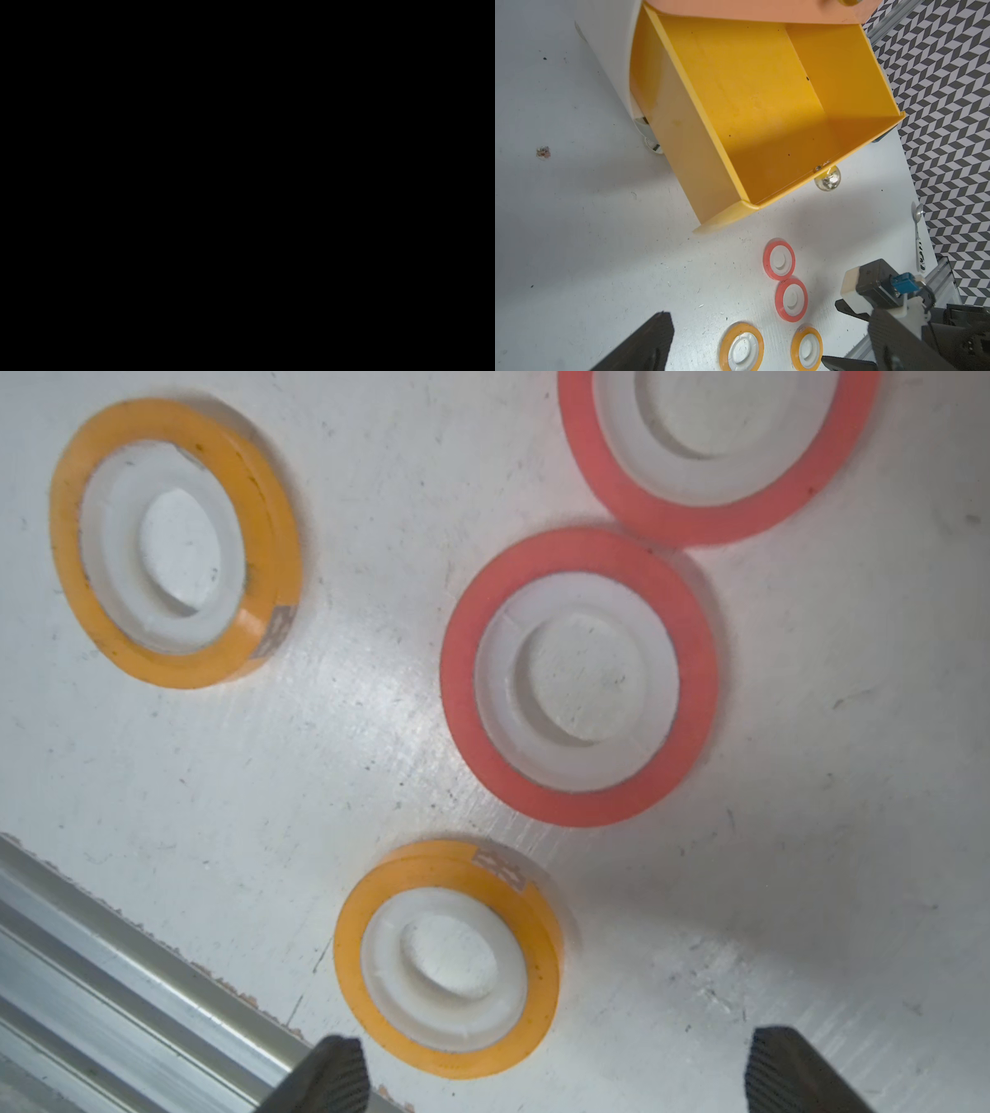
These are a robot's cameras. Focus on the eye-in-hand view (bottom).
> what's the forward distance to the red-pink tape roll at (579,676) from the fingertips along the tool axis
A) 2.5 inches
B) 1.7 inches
B
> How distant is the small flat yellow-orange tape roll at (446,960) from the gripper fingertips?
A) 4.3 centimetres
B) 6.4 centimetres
A
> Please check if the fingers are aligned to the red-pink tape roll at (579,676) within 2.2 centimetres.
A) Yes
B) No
B
